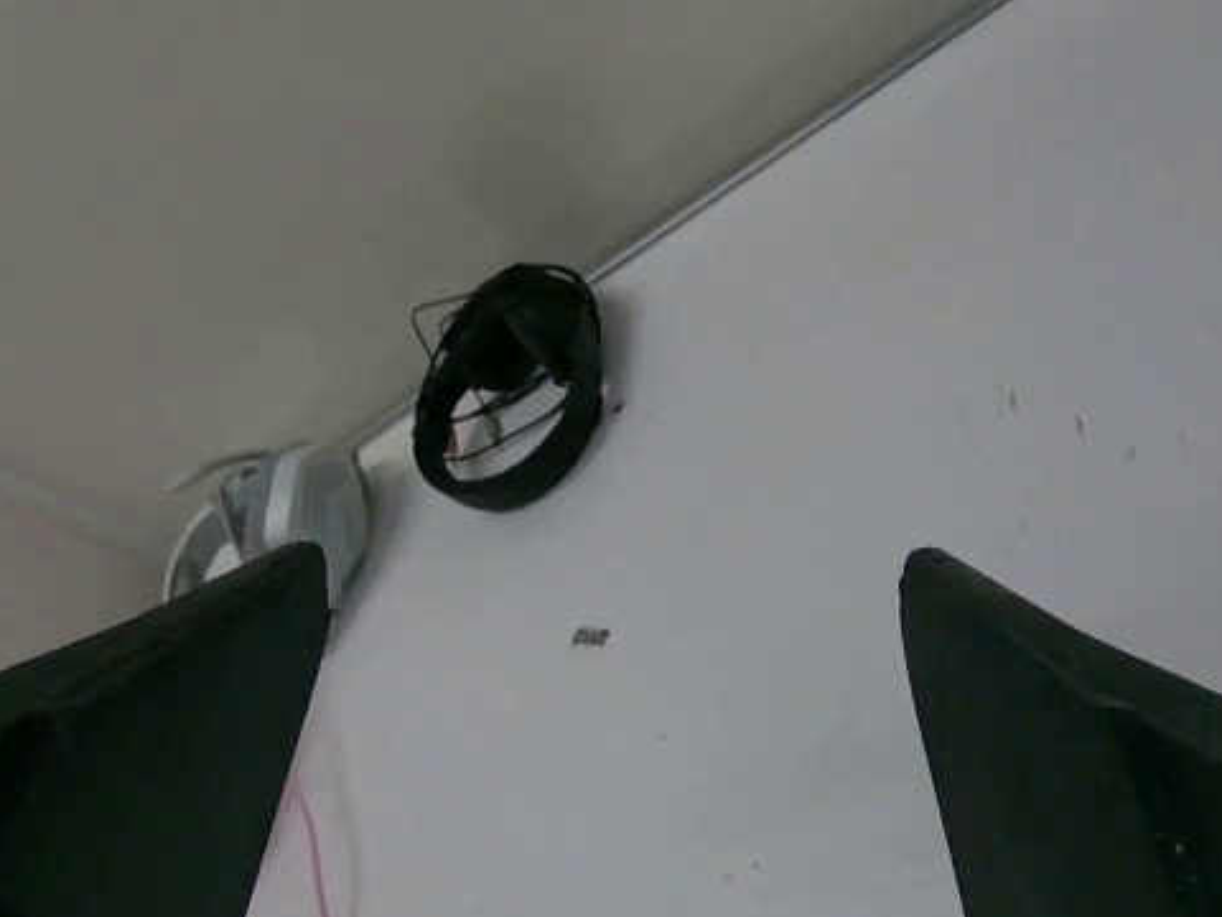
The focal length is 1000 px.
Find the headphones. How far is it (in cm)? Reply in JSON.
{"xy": [528, 329], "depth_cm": 67.3}
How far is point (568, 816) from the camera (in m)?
0.51
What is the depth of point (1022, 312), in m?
0.49
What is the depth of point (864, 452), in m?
0.50
